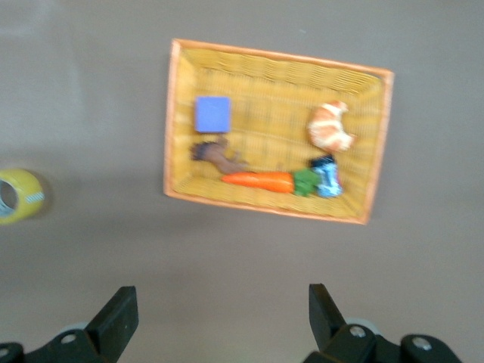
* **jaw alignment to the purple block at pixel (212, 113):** 1.6 inches to the left and 5.5 inches up
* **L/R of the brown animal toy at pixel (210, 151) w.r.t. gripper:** left
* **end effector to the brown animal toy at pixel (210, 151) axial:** 16.8 inches
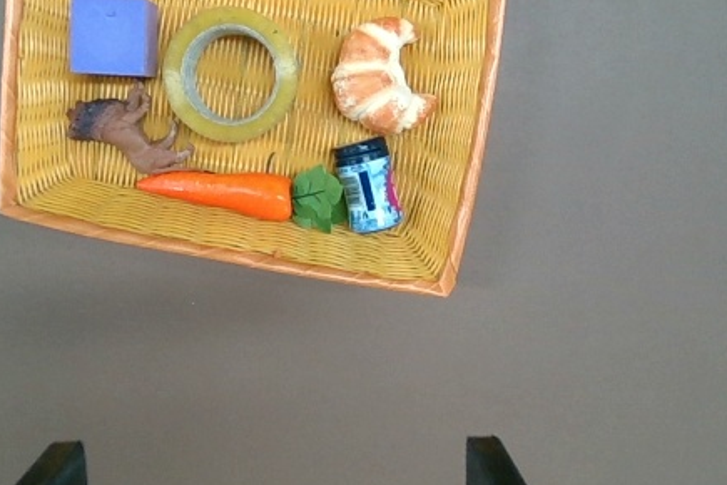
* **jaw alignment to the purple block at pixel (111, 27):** 6.1 inches to the left and 6.6 inches up
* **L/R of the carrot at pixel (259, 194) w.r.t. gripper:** left
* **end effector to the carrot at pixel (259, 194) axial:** 16.4 inches
